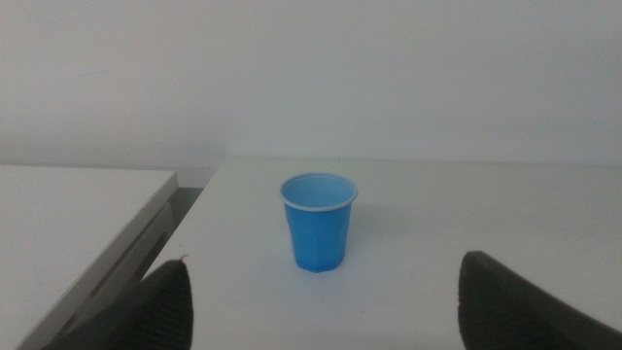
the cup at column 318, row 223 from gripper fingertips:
253 millimeters
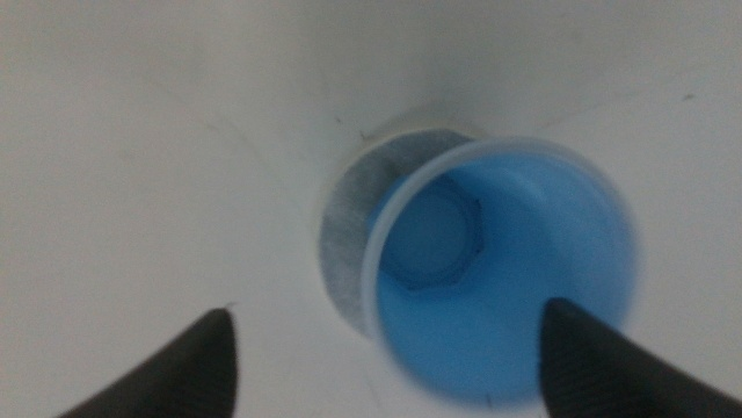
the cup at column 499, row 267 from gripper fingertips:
96 millimeters
